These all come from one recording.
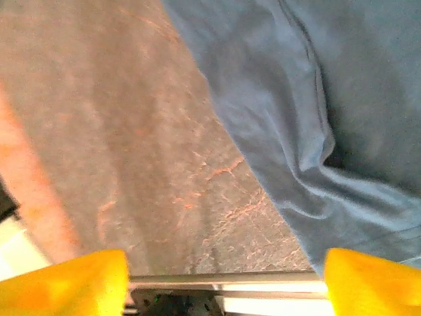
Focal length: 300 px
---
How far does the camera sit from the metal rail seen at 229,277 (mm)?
339 millimetres
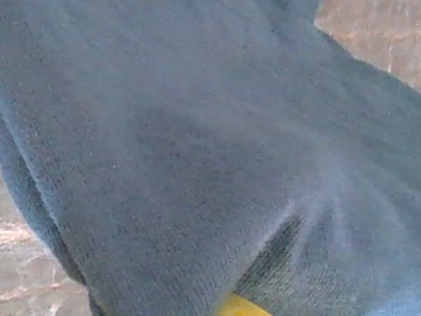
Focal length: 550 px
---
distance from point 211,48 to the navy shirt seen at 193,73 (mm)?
24 millimetres
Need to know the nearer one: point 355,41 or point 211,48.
Point 211,48
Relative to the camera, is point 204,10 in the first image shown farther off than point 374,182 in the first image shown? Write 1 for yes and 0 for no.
1
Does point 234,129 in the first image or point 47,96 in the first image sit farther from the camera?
Point 47,96 in the first image
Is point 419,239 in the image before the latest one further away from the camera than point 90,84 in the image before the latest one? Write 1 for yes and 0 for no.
0
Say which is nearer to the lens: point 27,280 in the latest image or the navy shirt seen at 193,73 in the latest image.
The navy shirt seen at 193,73 in the latest image
